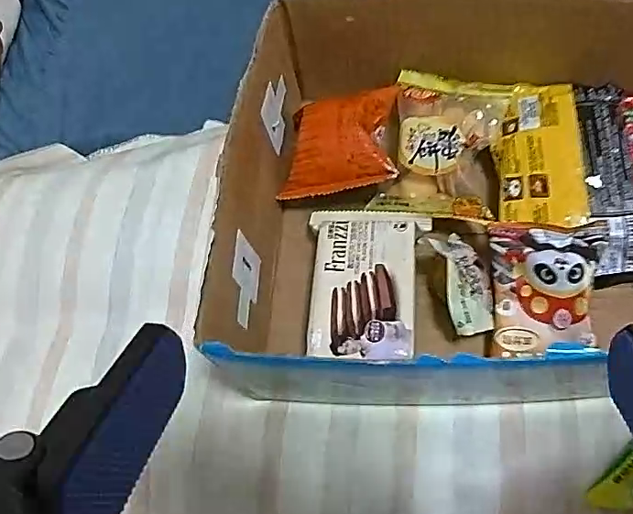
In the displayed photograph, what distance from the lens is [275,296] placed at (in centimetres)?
37.6

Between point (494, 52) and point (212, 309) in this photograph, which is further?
point (494, 52)

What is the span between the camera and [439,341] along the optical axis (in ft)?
1.137

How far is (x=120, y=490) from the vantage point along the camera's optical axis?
8.9 cm

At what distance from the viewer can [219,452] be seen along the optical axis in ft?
1.080

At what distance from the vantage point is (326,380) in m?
0.279

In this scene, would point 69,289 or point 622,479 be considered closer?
point 622,479

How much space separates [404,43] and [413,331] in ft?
0.684

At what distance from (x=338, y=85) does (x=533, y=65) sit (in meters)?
0.154

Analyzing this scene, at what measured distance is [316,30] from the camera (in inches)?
15.06

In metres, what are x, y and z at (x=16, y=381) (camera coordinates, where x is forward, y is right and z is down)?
(0.357, -0.216, 0.096)

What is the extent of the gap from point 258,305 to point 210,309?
74 millimetres

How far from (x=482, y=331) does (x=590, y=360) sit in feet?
0.369

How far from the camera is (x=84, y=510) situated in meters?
0.076

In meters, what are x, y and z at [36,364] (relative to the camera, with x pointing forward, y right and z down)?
(0.364, -0.201, 0.082)

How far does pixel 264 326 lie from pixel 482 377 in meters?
0.149

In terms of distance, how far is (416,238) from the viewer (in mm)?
353

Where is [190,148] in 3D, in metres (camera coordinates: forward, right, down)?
(0.444, -0.103, -0.085)

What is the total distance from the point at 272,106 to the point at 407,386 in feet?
0.688

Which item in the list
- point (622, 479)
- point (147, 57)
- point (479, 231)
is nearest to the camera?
point (622, 479)

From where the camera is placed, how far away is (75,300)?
15.10 inches

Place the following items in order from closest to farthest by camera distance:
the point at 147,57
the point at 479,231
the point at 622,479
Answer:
1. the point at 622,479
2. the point at 479,231
3. the point at 147,57
